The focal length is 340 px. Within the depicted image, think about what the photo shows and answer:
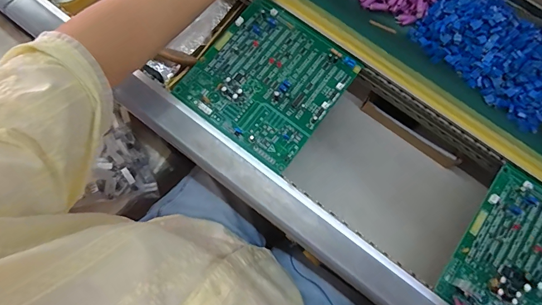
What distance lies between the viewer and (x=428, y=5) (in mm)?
451

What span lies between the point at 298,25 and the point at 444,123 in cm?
23.6

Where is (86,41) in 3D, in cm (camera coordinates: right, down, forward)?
(-18.7, -11.4, 35.0)

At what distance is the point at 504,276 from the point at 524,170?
130 millimetres

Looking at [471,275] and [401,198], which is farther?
[401,198]

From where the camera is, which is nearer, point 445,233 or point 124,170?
point 445,233

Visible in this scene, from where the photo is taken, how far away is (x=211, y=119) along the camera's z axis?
1.443ft

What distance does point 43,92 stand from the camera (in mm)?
285

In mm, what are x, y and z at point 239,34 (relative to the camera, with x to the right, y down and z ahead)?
(-43, -162, 462)

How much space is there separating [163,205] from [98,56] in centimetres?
28.7

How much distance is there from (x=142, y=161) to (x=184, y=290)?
0.37m

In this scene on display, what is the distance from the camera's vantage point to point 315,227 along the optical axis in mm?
403

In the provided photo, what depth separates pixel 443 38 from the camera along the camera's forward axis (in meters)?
0.44

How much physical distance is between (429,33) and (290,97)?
0.684 ft

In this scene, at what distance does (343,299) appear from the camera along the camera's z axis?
1.763ft

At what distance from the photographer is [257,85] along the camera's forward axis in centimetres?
44.9

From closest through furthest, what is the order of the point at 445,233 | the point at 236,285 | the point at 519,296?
the point at 236,285 < the point at 519,296 < the point at 445,233

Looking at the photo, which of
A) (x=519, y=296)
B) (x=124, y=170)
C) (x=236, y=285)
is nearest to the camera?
(x=236, y=285)

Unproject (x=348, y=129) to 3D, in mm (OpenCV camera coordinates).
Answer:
(132, -41, 577)

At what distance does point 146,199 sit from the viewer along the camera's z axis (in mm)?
645

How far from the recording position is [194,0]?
0.40 m

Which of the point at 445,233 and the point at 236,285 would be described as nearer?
the point at 236,285
